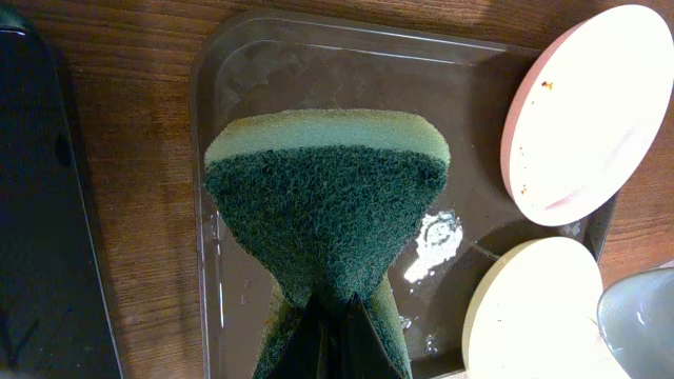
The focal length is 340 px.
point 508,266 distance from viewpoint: 0.322 metres
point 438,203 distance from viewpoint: 0.292 metres
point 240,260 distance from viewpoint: 0.240 metres
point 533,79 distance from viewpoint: 0.258 metres
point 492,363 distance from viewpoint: 0.357 metres
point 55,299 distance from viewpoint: 0.203 metres
